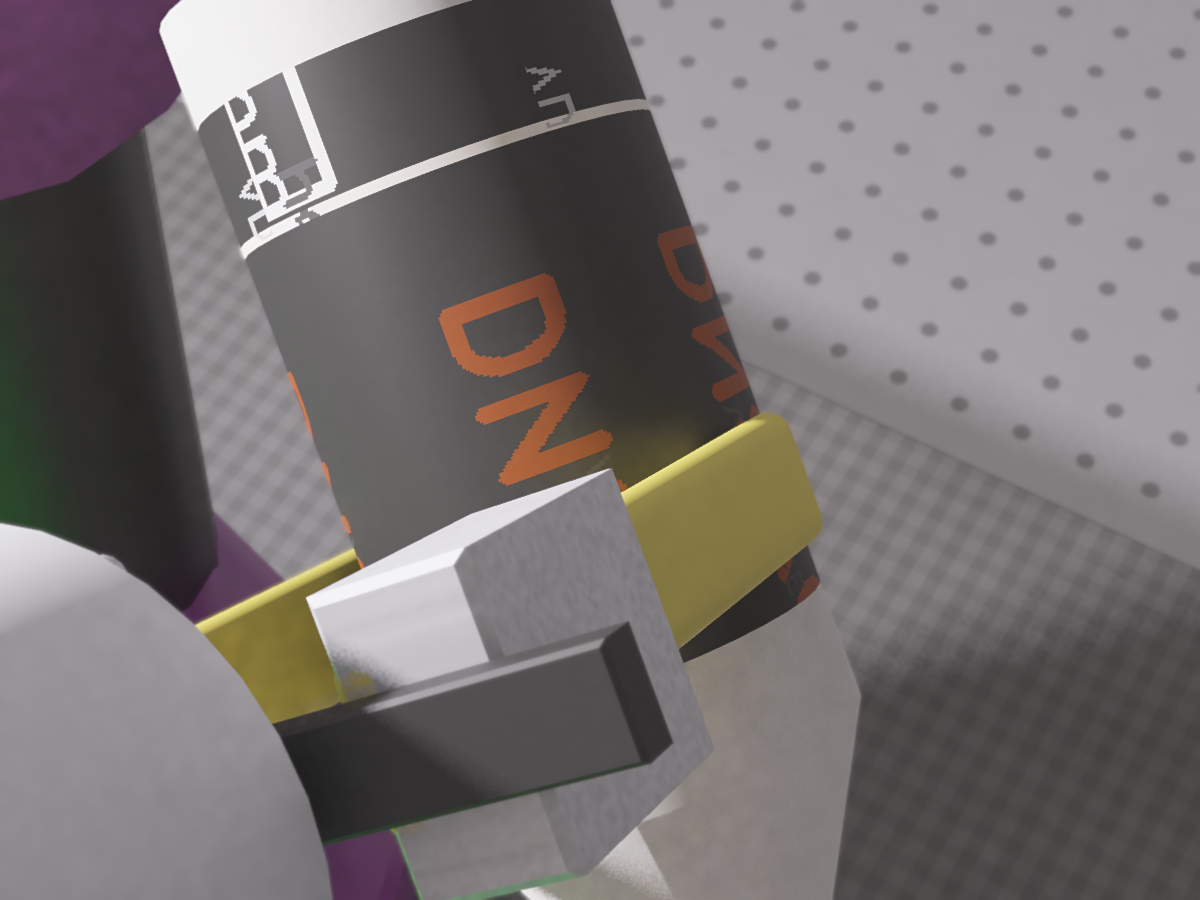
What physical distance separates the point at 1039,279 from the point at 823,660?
137.5cm

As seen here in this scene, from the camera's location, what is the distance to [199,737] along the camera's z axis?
0.159 m

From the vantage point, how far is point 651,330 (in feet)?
0.881

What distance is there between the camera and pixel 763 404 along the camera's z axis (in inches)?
30.01

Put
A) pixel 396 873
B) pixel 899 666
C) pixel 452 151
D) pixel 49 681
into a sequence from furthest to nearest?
pixel 899 666
pixel 396 873
pixel 452 151
pixel 49 681

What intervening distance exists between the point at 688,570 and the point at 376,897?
423mm

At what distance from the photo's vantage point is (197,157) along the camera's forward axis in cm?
84.8

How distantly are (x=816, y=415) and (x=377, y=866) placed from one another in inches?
9.62

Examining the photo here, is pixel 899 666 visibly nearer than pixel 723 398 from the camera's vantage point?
No

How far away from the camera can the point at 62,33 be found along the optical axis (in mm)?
321

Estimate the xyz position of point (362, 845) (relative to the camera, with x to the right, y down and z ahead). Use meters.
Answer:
(-0.076, 0.126, 0.638)

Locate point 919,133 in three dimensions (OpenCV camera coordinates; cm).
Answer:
(27.1, -26.8, 169.7)

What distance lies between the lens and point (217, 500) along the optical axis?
75.4 centimetres

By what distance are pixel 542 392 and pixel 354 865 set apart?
40.4 cm

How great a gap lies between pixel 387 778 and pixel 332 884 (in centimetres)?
48.1

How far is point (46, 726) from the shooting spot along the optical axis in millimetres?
148

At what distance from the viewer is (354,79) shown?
0.260 meters

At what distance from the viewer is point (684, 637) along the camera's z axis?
0.748ft

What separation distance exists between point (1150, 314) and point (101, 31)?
4.452 feet

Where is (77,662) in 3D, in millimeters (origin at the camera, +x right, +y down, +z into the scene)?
(-41, 17, 156)

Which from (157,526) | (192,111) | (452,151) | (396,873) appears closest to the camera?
(452,151)

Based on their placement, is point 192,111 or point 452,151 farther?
point 192,111
